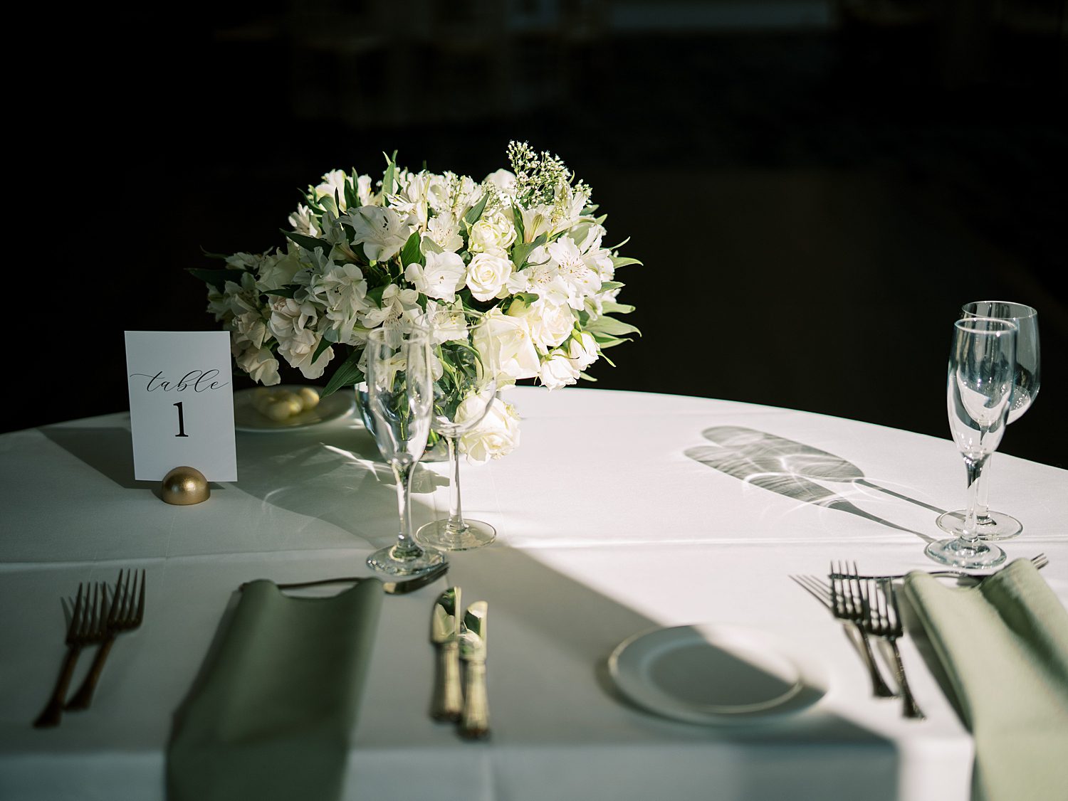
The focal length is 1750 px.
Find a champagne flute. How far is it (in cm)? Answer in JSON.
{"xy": [401, 430], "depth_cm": 143.8}
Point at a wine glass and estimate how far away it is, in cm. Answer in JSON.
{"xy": [977, 421], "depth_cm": 150.9}
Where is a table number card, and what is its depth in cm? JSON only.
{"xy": [181, 403], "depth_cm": 166.7}
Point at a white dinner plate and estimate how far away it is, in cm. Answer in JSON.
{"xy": [715, 673], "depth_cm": 133.0}
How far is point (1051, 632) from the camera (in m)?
1.344
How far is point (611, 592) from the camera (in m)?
1.457
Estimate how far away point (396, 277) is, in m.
1.578
